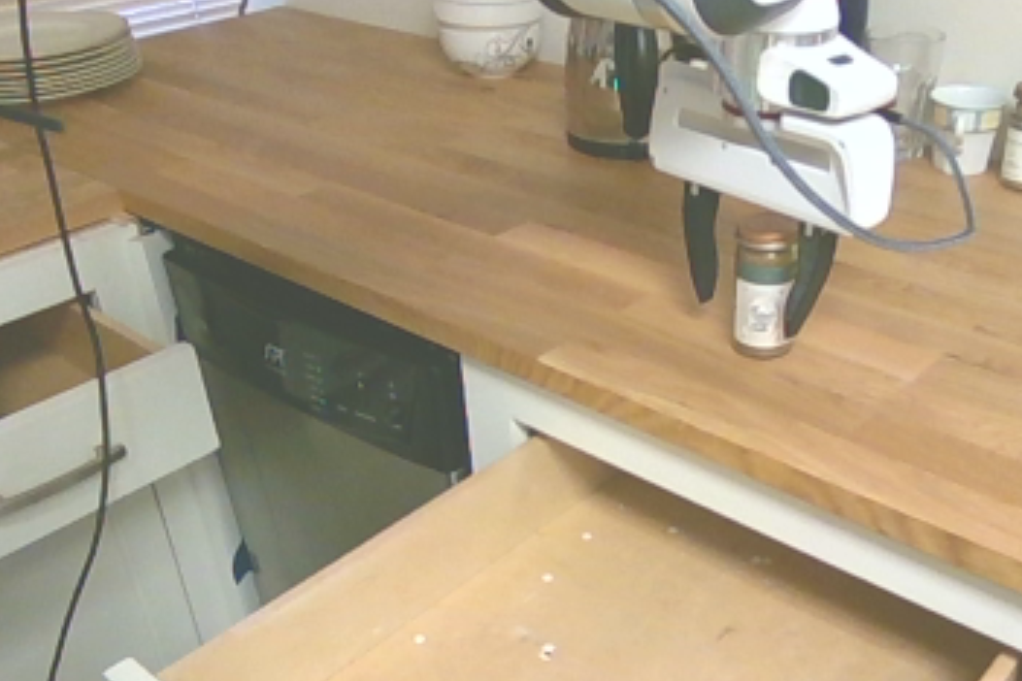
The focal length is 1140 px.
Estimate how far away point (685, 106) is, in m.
0.828
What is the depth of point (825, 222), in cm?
78.0
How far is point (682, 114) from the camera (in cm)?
83.3
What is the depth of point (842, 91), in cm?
71.0
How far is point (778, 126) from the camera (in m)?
0.770
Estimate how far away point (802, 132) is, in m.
0.754
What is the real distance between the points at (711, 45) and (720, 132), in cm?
7.1
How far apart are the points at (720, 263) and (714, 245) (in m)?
0.019
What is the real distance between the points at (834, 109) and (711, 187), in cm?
14.9
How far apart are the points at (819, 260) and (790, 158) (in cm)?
7.7
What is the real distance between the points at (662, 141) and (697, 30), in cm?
19.0
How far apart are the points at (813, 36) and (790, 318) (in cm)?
20.1
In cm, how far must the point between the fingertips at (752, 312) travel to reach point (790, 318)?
4.8
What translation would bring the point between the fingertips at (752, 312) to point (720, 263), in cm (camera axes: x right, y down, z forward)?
-2.3, -4.0, 1.4
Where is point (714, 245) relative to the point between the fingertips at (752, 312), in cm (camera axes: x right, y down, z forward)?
-2.9, -5.2, 0.1
